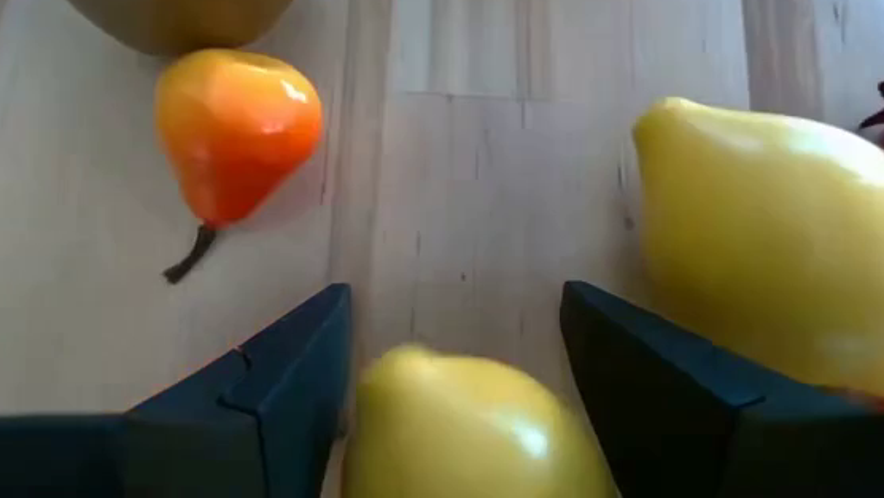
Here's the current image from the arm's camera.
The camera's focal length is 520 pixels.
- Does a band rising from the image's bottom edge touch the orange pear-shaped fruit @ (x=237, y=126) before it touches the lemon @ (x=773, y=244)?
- no
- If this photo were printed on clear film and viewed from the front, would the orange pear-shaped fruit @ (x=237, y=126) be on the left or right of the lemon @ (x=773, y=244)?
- left
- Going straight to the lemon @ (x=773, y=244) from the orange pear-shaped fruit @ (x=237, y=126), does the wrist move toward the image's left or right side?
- right
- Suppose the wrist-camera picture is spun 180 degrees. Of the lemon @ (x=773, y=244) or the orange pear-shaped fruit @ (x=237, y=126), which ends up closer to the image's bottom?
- the orange pear-shaped fruit
